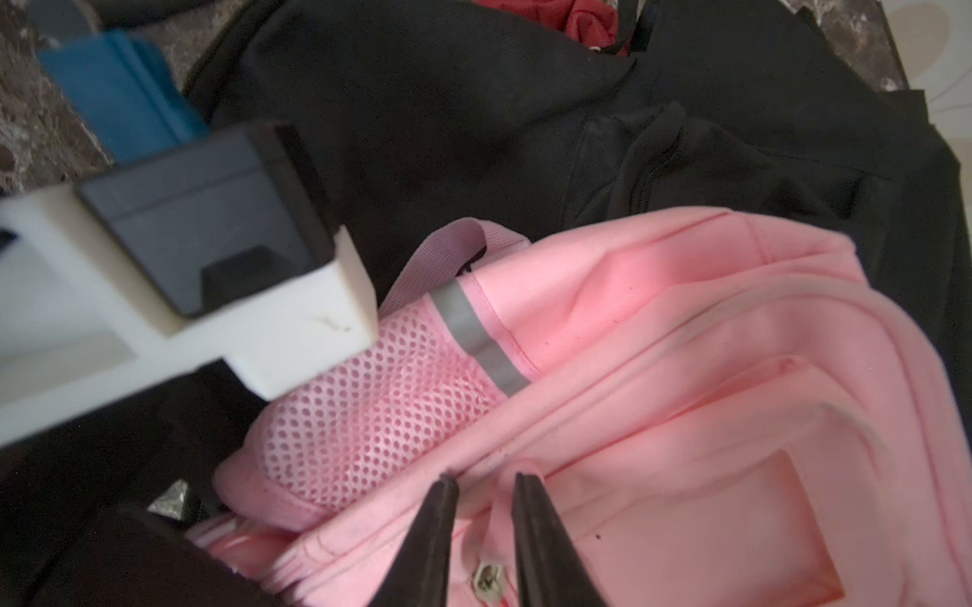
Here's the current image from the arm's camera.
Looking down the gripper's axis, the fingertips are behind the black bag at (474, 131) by twelve centimetres.
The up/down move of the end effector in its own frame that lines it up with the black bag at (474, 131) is eight centimetres up.
